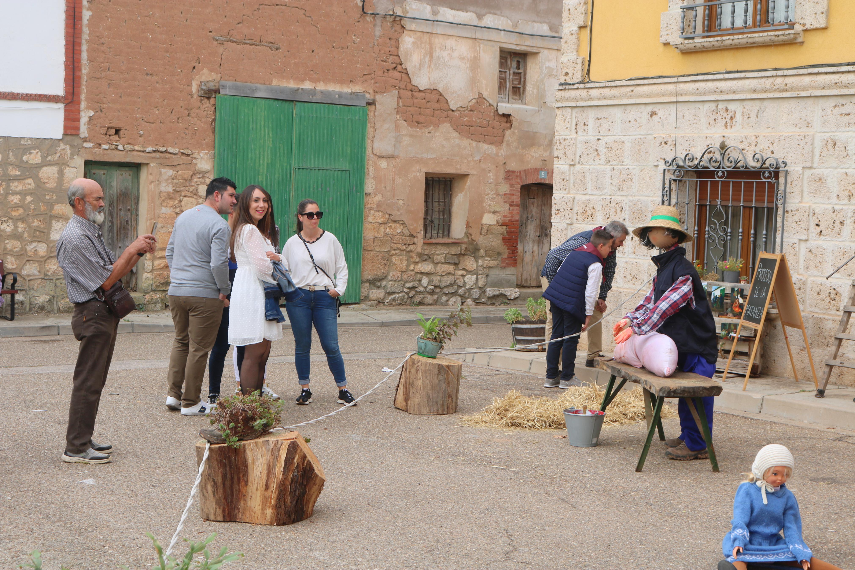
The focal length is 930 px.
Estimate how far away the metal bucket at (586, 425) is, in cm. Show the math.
Edge pixels: (563, 413), (605, 413)
Actual size ~ 30.9 cm
Size in pixels = 605 - 563 = 42 px
Distance = focal length * actual size / size in pixels = 930 * 30.9 / 42 = 684.2 cm
